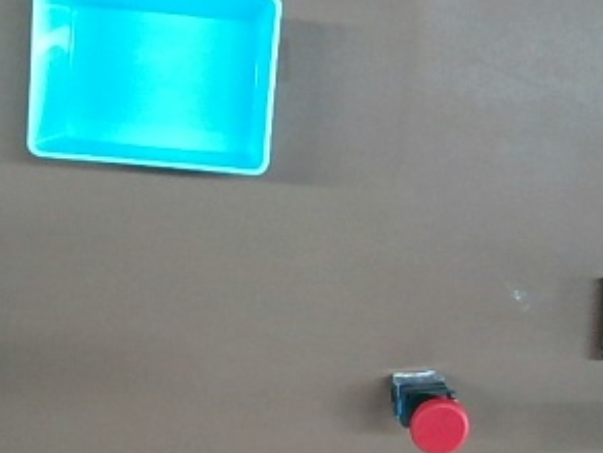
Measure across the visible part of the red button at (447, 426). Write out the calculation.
Actual size ≈ 3.8 cm
Edges: (410, 426), (468, 426)
Size in pixels = 468 − 410 = 58 px
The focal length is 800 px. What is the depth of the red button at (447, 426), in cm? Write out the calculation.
Depth = focal length × actual size ÷ size in pixels = 800 × 3.8 ÷ 58 = 52.4 cm
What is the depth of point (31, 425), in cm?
57.2
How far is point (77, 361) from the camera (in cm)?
56.7
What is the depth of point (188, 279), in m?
0.564
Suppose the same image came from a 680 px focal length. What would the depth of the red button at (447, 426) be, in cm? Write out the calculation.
Depth = focal length × actual size ÷ size in pixels = 680 × 3.8 ÷ 58 = 44.6 cm
